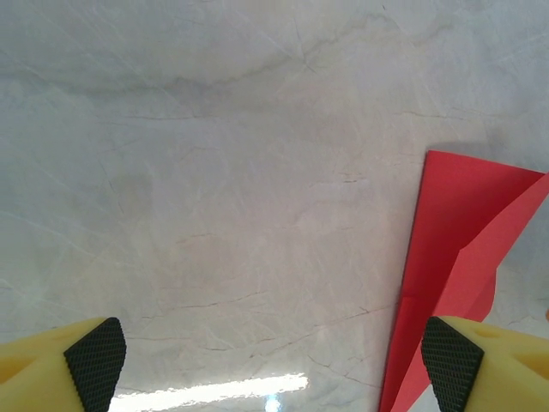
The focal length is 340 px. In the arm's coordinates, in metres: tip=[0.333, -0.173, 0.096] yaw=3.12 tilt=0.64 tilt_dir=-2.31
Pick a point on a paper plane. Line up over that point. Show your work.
Paper plane: pixel (455, 223)
Going straight down, the gripper lands at: (201, 283)
Error right in the picture ~ 0.167 m
Error up in the picture ~ 0.025 m
Picture right, in the arm's axes = (cos(yaw), sin(yaw)) = (cos(3.12), sin(3.12)) = (-1.000, 0.022)
Picture up, in the arm's axes = (-sin(yaw), cos(yaw)) = (-0.022, -1.000)
Move = error right * picture right + error up * picture up = 0.167 * (-1.000, 0.022) + 0.025 * (-0.022, -1.000) = (-0.168, -0.021) m
New position = tip + move = (0.333, -0.173) + (-0.168, -0.021) = (0.165, -0.194) m
Distance to move = sqrt((-0.168)**2 + (-0.021)**2) = 0.169 m
Lined up already (within 0.02 m)? 0.169 >= 0.02, so no
